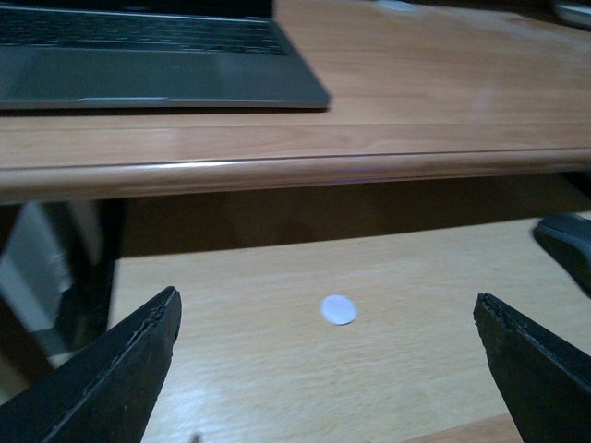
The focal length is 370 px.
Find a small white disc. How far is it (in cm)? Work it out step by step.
Pixel: (339, 311)
Edges: (320, 310), (356, 310)
Span in the image = 356 - 320 = 36 px
Actual span ~ 2.6 cm
Distance from the camera = focal length * actual span / span in the image = 370 * 2.6 / 36 = 26.7 cm
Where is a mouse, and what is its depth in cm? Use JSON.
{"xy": [568, 247], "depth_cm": 32.6}
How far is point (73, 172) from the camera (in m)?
0.23
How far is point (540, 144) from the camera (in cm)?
31.9
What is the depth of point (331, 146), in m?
0.28
